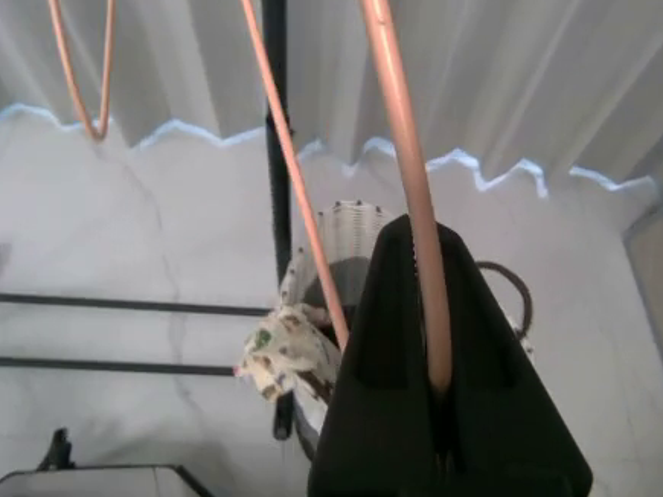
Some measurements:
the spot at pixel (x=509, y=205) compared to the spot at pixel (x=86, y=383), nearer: The spot at pixel (x=86, y=383).
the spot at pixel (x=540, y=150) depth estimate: 1.33 m.
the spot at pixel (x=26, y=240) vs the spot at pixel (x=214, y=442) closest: The spot at pixel (x=214, y=442).
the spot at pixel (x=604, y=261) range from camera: 1.31 m.
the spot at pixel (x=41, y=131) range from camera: 1.37 m.
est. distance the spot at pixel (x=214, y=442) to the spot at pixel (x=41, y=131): 0.95 m.
